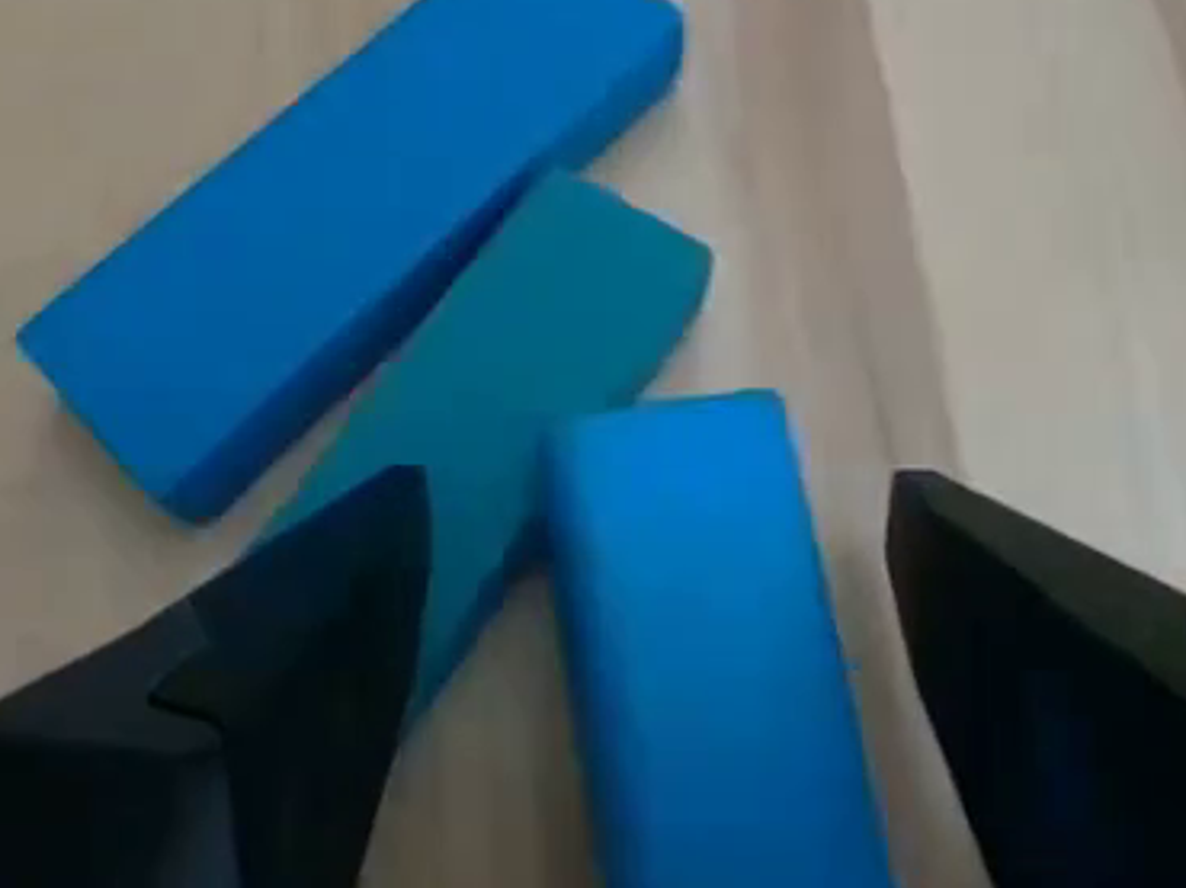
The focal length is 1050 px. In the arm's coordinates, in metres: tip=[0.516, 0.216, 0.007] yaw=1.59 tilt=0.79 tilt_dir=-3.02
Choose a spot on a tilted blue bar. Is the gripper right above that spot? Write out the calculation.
Tilted blue bar: pixel (684, 517)
Spot straight below the gripper: (667, 507)
Gap right in the image ≈ 0.002 m
Gap up in the image ≈ -0.005 m
Image right, in the arm's axes = (cos(yaw), sin(yaw)) = (cos(1.59), sin(1.59)) = (-0.019, 1.000)
Image up, in the arm's axes = (-sin(yaw), cos(yaw)) = (-1.000, -0.019)
Move = gap right * image right + gap up * image up = 0.002 * (-0.019, 1.000) + (-0.005) * (-1.000, -0.019) = (0.005, 0.002) m
Goal = tip + move = (0.516, 0.216) + (0.005, 0.002) = (0.521, 0.218) m
Distance to move = sqrt(0.005^2 + 0.002^2) = 0.005 m
Lined up (within 0.02 m)? 0.005 < 0.02, so yes
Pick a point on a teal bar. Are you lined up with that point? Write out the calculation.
Teal bar: pixel (495, 402)
Spot straight below the gripper: (667, 507)
Gap right in the image ≈ -0.016 m
Gap up in the image ≈ 0.008 m
Image right, in the arm's axes = (cos(yaw), sin(yaw)) = (cos(1.59), sin(1.59)) = (-0.019, 1.000)
Image up, in the arm's axes = (-sin(yaw), cos(yaw)) = (-1.000, -0.019)
Move = gap right * image right + gap up * image up = -0.016 * (-0.019, 1.000) + 0.008 * (-1.000, -0.019) = (-0.008, -0.016) m
Goal = tip + move = (0.516, 0.216) + (-0.008, -0.016) = (0.508, 0.200) m
Distance to move = sqrt((-0.008)^2 + (-0.016)^2) = 0.018 m
Lined up (within 0.02 m)? 0.018 < 0.02, so yes
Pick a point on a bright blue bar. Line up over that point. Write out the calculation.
Bright blue bar: pixel (347, 213)
Spot straight below the gripper: (667, 507)
Gap right in the image ≈ -0.033 m
Gap up in the image ≈ 0.031 m
Image right, in the arm's axes = (cos(yaw), sin(yaw)) = (cos(1.59), sin(1.59)) = (-0.019, 1.000)
Image up, in the arm's axes = (-sin(yaw), cos(yaw)) = (-1.000, -0.019)
Move = gap right * image right + gap up * image up = -0.033 * (-0.019, 1.000) + 0.031 * (-1.000, -0.019) = (-0.030, -0.034) m
Goal = tip + move = (0.516, 0.216) + (-0.030, -0.034) = (0.486, 0.182) m
Distance to move = sqrt((-0.030)^2 + (-0.034)^2) = 0.045 m
Lined up before the move (within 0.02 m)? 0.045 >= 0.02, so no
